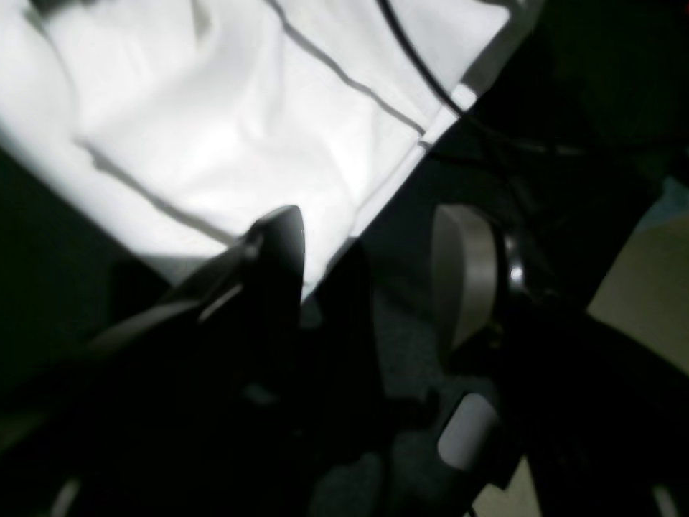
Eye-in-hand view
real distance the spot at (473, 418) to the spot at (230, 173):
154 millimetres.
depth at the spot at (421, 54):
194 millimetres.
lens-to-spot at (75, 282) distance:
158 millimetres.
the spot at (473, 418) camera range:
178 millimetres.
